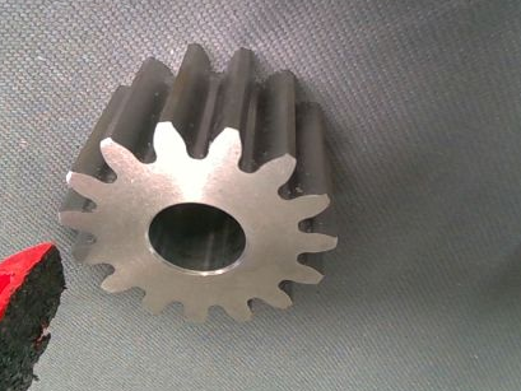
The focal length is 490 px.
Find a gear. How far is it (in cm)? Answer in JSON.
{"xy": [199, 182], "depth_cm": 6.7}
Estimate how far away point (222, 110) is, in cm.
6.9
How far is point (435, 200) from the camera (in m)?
0.098
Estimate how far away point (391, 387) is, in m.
0.140
